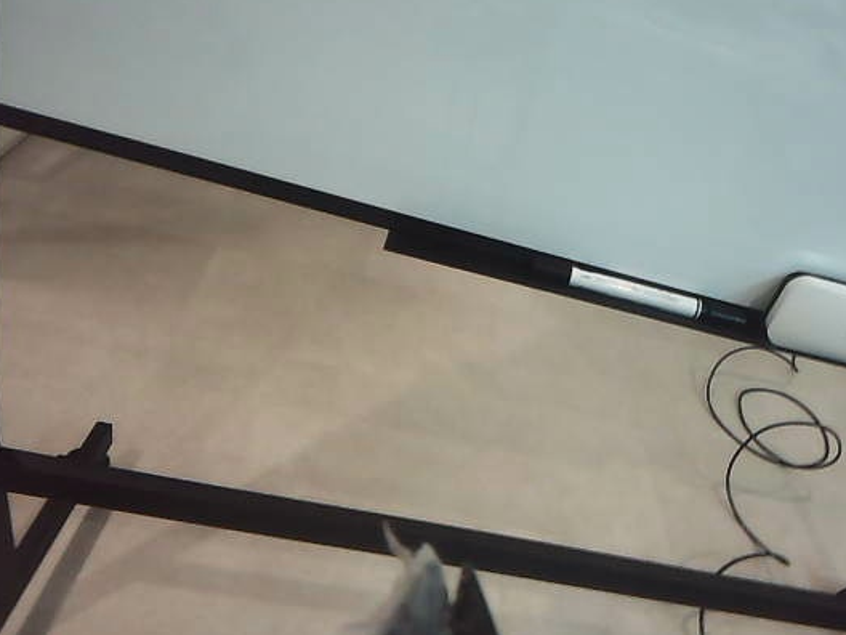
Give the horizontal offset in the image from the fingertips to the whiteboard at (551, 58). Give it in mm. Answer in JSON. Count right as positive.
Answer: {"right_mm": 28}
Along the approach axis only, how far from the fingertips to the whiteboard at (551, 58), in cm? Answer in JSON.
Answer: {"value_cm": 42.0}
